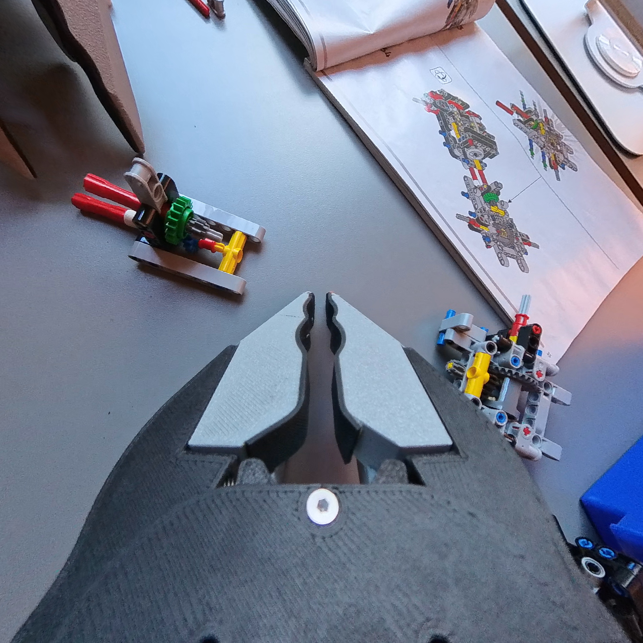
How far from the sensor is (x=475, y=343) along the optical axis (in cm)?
15.4

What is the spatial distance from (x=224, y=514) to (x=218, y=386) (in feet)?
0.121

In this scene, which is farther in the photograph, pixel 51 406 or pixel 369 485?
pixel 51 406

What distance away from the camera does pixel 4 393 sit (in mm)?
111

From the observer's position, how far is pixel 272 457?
69 mm

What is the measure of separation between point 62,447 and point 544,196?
1.130 ft

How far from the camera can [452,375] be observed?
0.163 metres

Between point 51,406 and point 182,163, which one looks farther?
point 182,163

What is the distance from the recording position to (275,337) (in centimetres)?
10.0

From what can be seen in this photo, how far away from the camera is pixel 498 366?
149mm

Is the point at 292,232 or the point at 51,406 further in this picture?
the point at 292,232

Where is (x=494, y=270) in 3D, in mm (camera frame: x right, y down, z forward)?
(119, -35, 186)

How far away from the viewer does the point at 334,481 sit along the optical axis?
5.29 inches

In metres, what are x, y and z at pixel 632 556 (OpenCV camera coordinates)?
(0.152, 0.115, 0.132)

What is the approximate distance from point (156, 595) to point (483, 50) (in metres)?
0.388

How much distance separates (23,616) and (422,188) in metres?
0.282

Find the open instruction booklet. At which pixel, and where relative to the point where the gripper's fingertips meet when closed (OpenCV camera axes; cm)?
(487, 156), offset (13.1, -11.6, 6.0)

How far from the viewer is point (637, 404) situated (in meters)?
0.197
